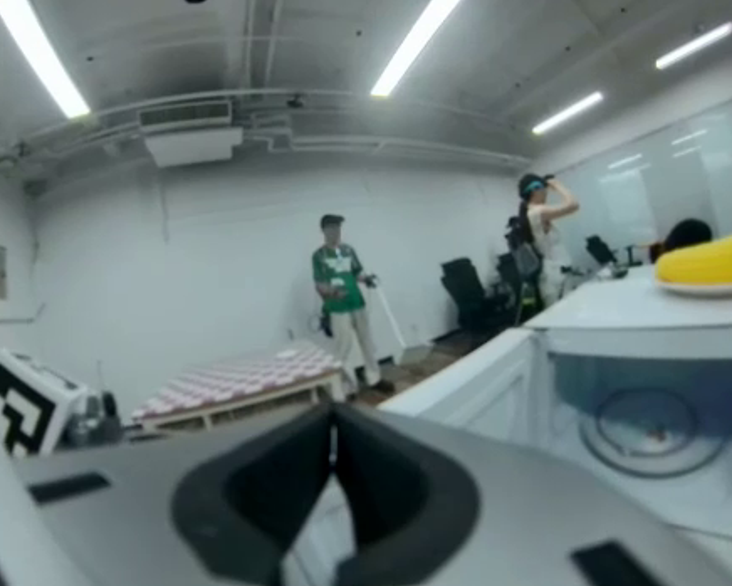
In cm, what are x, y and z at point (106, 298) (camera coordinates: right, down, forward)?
(-283.2, 8.7, 195.4)

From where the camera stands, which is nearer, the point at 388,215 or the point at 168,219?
the point at 168,219

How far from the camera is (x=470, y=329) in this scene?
9.007ft

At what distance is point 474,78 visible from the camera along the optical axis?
10.118 feet

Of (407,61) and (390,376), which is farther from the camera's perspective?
(390,376)

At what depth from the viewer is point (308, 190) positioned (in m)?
3.05

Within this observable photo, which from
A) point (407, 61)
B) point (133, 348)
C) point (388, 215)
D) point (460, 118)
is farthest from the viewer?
point (460, 118)

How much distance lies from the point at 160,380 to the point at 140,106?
2.81 meters

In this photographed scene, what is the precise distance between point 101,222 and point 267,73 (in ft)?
8.27

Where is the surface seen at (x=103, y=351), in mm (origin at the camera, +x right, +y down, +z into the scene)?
(-2864, 698, 1906)

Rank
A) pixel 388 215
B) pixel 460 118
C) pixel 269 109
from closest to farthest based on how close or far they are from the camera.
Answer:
pixel 269 109 → pixel 388 215 → pixel 460 118

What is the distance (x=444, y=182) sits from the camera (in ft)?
13.26

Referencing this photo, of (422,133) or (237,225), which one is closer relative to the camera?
(237,225)

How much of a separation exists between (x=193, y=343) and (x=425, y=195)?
3.81 metres

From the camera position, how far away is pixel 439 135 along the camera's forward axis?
384.7 centimetres

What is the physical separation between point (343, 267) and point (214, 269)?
4.949 feet

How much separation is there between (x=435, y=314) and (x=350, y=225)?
178.0 centimetres

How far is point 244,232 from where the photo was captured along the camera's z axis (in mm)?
2688

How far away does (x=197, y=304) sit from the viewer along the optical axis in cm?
243.0

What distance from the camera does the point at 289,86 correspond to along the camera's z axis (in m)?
2.51

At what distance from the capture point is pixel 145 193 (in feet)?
7.12

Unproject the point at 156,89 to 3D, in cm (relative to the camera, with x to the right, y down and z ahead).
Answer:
(-218.5, -221.2, 170.1)

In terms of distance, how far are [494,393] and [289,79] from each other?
3.59 meters
